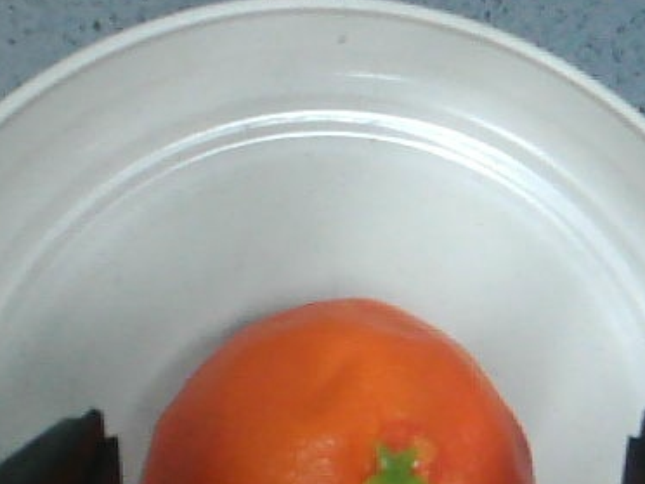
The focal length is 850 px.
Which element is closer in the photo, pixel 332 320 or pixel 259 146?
pixel 332 320

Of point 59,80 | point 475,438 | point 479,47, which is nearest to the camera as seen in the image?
point 475,438

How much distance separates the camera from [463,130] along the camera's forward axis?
0.203 meters

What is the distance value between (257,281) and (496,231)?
5.9 centimetres

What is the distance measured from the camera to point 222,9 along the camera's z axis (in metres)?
0.181

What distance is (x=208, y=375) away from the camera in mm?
146

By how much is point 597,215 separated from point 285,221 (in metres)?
0.075

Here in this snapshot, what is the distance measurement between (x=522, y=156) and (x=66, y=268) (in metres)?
0.108

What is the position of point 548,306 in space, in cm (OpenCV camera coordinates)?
(5.4, 1.5, 20.1)

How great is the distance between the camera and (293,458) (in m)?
0.127

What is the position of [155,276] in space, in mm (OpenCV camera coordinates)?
(-37, 8, 190)

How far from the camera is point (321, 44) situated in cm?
19.0

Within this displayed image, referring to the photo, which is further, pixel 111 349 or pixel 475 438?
pixel 111 349

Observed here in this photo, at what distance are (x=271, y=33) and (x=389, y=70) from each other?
1.13 inches

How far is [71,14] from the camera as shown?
8.25 inches

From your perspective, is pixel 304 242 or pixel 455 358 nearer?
pixel 455 358

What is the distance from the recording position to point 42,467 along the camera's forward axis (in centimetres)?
9.1

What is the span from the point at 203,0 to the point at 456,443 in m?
0.134

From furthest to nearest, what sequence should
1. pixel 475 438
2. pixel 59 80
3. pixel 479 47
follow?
1. pixel 479 47
2. pixel 59 80
3. pixel 475 438

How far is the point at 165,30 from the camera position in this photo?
0.178m

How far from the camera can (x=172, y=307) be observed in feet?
0.619

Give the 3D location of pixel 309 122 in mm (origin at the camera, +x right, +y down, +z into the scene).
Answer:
(-3, -28, 199)

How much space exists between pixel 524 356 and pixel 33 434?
10.9cm
